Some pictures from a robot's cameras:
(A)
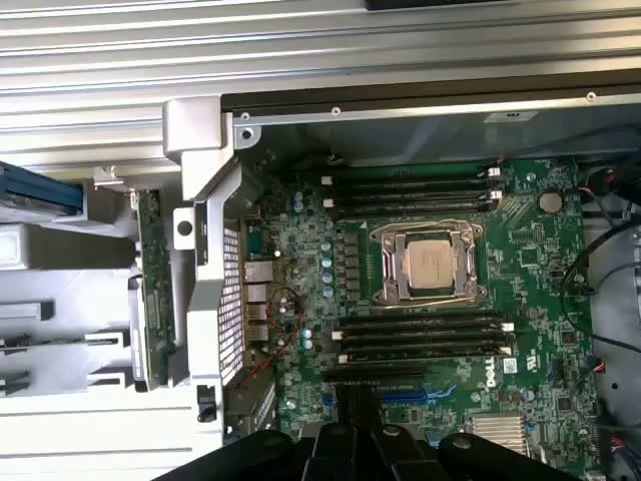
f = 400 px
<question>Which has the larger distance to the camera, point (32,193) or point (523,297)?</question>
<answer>point (523,297)</answer>
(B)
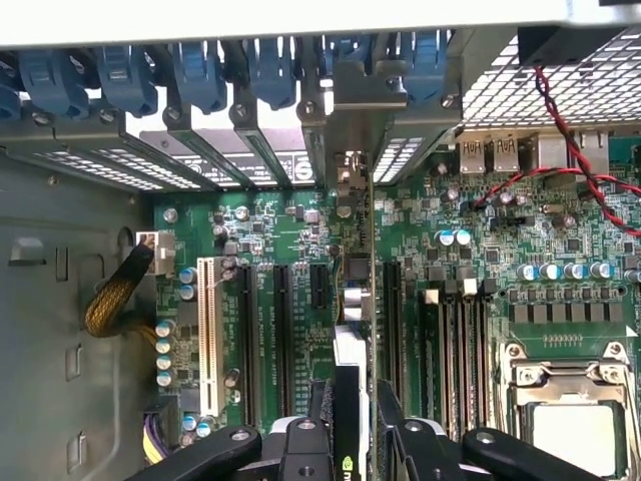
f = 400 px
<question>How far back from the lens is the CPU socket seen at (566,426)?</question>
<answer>21.2 cm</answer>
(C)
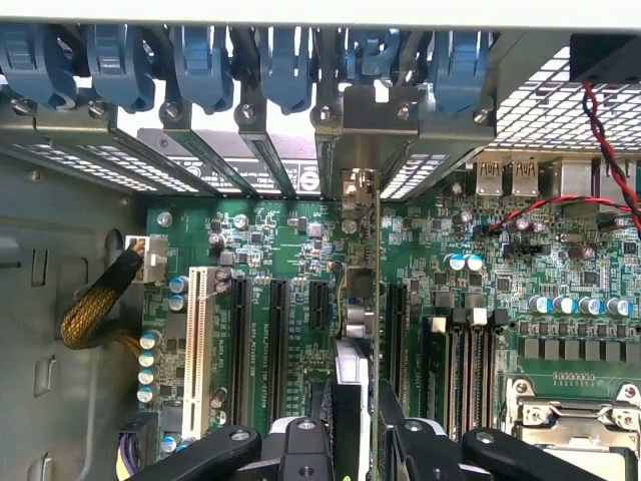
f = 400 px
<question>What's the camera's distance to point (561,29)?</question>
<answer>6.2 cm</answer>
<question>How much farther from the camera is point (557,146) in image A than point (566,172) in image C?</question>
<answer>14.0 cm</answer>
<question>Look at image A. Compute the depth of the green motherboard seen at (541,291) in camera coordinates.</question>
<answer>35.2 cm</answer>
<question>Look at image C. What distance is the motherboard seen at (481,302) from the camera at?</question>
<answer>20.7 cm</answer>
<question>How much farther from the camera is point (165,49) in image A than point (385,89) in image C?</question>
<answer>29.6 cm</answer>
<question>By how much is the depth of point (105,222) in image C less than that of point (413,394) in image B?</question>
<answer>3.2 cm</answer>
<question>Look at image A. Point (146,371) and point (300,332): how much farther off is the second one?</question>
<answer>5.6 cm</answer>
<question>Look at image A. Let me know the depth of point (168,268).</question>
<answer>35.0 cm</answer>
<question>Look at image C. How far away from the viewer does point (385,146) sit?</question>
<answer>11.4 cm</answer>
